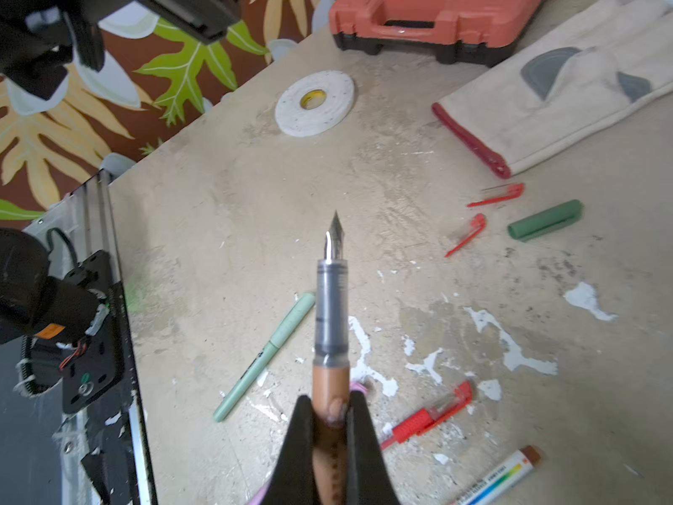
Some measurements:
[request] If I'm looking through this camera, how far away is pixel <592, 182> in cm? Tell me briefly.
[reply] 26.7 cm from the camera.
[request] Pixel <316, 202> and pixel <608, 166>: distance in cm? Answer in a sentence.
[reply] The distance is about 27.9 cm.
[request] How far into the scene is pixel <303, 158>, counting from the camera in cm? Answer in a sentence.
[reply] That's 38.0 cm.
